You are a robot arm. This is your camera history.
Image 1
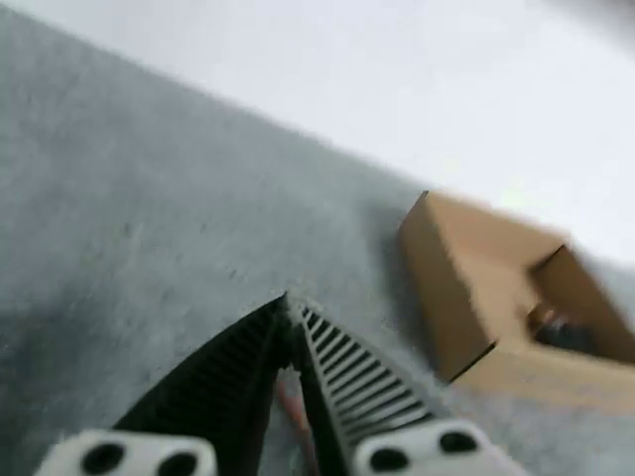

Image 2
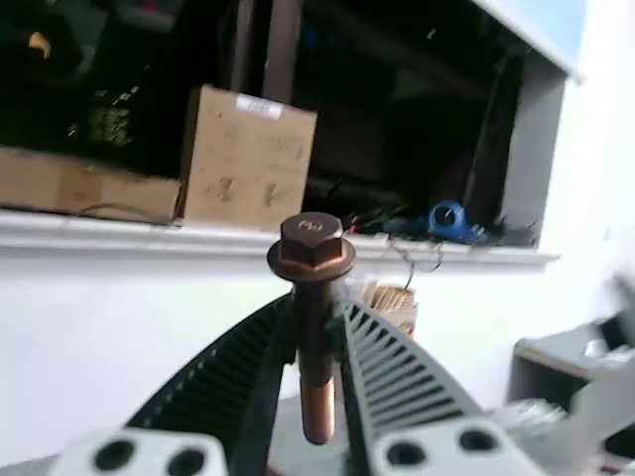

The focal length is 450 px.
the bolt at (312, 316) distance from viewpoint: 12.2 centimetres
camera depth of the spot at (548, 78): 121.3 centimetres
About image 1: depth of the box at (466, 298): 26.8 centimetres
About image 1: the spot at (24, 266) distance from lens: 21.6 centimetres
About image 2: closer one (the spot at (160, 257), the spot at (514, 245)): The spot at (160, 257)
